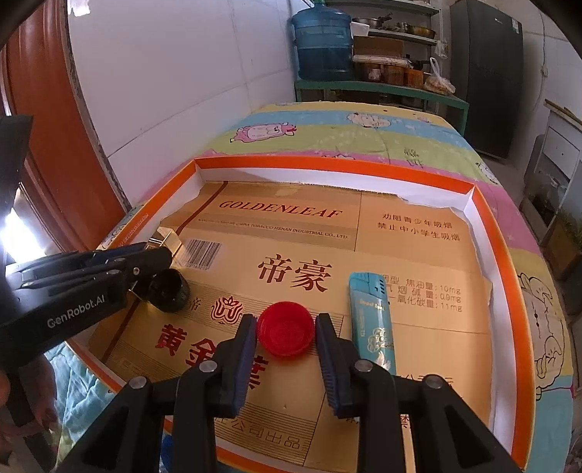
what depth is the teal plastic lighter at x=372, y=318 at I'd say 0.114 m.
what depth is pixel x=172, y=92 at I'd say 0.304 m.
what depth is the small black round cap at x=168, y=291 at I'd say 0.145 m.
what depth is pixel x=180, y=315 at I'd say 0.140 m.
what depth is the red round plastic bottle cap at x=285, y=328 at I'd say 0.120 m.
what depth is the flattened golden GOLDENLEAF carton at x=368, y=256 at I'd say 0.158 m.
